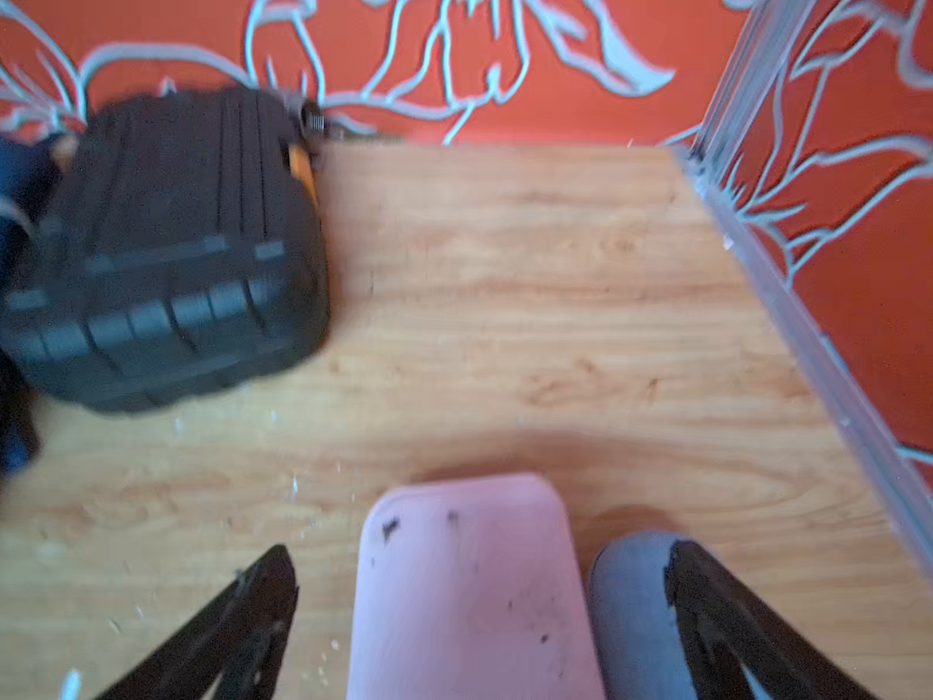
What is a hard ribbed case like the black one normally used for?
Storing and protecting items
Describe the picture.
A gripper's dark fingers reach toward a pink rounded object and a grey one on a wood-grain surface, with a black ribbed case behind them and red panels with pale branching patterns around the edge.
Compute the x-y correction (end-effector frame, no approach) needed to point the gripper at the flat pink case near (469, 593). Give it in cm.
left 0.4 centimetres, down 6.5 centimetres
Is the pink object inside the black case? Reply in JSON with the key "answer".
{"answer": "no"}
